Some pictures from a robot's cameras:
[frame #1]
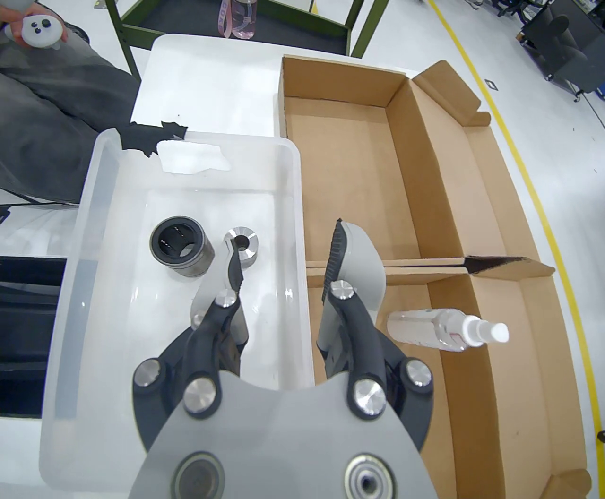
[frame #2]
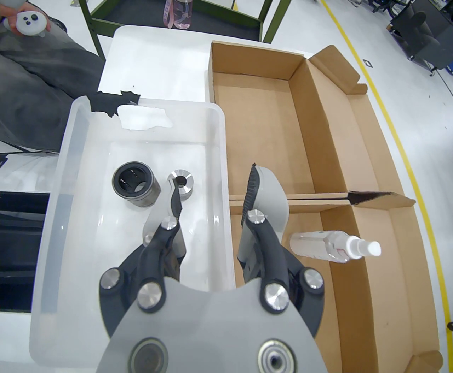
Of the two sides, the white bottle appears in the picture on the right.
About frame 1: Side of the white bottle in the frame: right.
